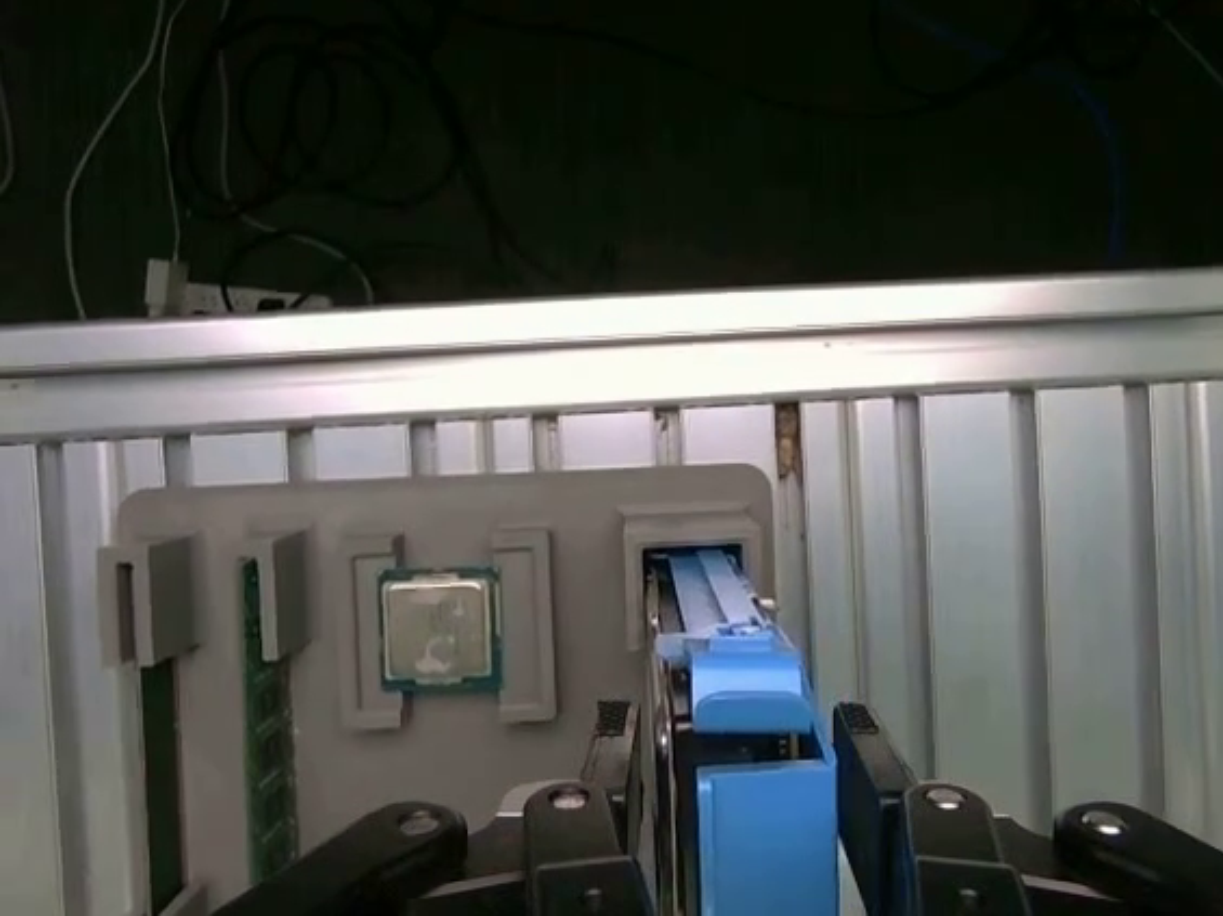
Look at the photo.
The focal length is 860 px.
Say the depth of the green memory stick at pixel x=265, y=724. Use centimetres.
roughly 25.2 cm
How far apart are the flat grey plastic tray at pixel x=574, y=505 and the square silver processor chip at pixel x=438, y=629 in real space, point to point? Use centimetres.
roughly 5.6 cm
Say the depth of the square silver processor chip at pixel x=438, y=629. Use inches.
roughly 10.2 in
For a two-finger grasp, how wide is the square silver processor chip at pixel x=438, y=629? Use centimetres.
roughly 3.6 cm
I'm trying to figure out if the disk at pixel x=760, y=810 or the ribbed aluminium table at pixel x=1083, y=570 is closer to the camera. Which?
the disk
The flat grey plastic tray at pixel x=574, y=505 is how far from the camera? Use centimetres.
roughly 27.5 cm
